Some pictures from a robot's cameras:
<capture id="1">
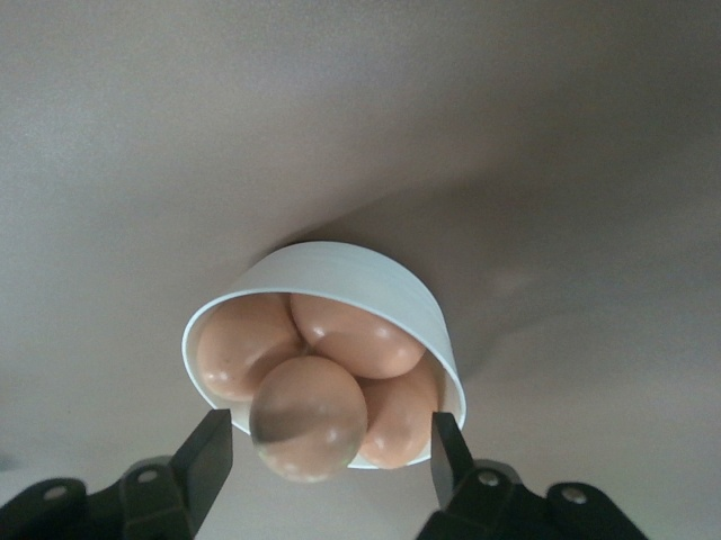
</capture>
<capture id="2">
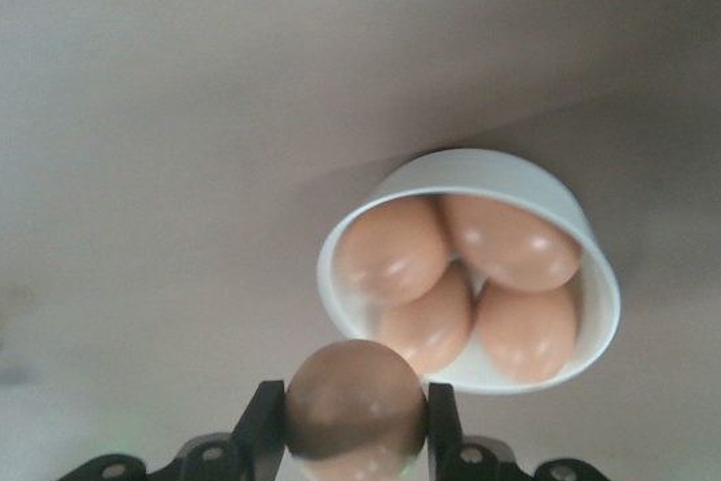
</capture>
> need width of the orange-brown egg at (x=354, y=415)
40 mm
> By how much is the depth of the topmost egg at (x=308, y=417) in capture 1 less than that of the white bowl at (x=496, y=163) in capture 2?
44 mm
